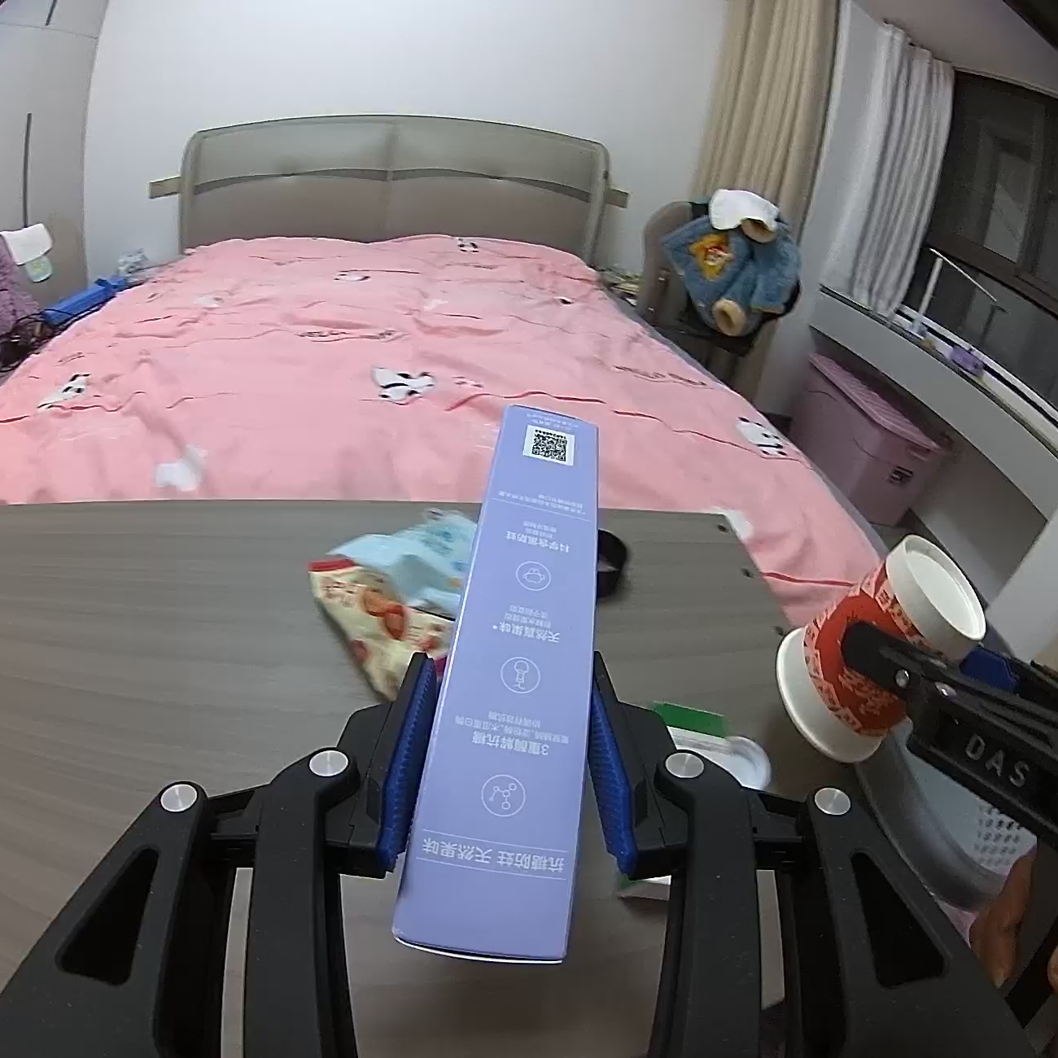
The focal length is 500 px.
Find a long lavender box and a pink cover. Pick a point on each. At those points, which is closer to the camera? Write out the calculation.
Long lavender box: at (495, 828), depth ~ 7.9 cm
Pink cover: at (228, 373), depth ~ 57.0 cm
Comparison: 7.9 < 57.0
Closer: long lavender box
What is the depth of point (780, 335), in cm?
186.5
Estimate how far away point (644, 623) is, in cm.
26.7
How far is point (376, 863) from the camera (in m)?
0.062
